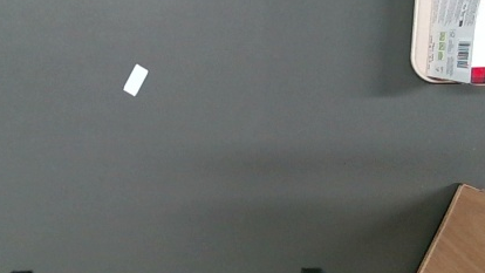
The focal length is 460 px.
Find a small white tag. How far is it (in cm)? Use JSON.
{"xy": [136, 80], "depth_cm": 57.5}
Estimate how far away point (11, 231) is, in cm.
61.1
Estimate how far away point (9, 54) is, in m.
0.569
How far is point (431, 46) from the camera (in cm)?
55.9
